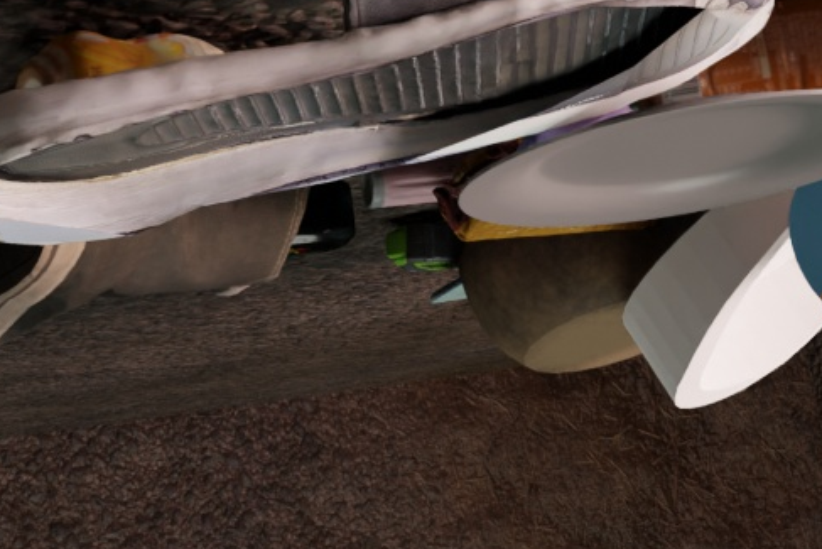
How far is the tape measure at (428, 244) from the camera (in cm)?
105.6
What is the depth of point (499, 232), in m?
0.799
